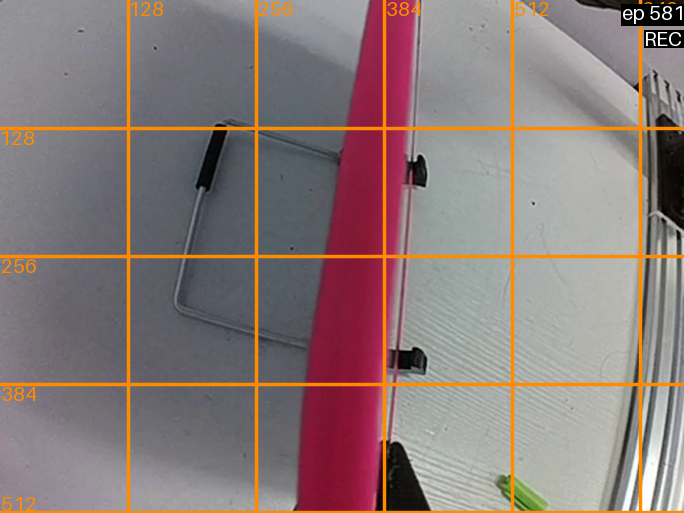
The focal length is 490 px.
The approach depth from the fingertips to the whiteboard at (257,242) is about 9.0 in.
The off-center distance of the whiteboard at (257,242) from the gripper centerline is 3.0 in to the left.
